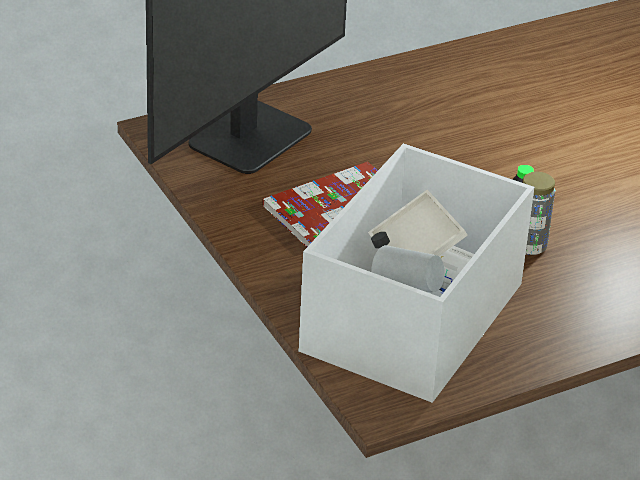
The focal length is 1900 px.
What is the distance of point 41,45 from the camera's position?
556.3 cm

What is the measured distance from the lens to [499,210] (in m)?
3.426

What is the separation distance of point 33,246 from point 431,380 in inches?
72.55

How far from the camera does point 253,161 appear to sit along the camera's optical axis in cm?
376.6

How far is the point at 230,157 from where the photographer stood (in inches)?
148.58

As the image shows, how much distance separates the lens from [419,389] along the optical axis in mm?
3231

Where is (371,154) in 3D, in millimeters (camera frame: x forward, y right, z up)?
(3821, 104, 172)

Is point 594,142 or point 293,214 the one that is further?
point 594,142

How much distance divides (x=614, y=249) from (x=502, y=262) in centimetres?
35.1

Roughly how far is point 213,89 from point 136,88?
5.827 ft

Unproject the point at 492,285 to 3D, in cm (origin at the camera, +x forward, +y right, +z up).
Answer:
(333.3, 30.3, -8.0)

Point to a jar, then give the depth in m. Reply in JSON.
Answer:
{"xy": [540, 211], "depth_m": 3.509}

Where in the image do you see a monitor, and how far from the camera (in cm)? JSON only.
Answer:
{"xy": [228, 73], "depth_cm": 367.8}

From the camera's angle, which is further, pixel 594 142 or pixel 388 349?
pixel 594 142

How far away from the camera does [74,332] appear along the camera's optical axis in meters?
4.532

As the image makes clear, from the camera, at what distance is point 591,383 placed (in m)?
4.464

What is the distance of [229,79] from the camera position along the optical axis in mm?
3690

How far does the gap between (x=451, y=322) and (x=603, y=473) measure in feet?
3.879

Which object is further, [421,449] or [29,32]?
[29,32]
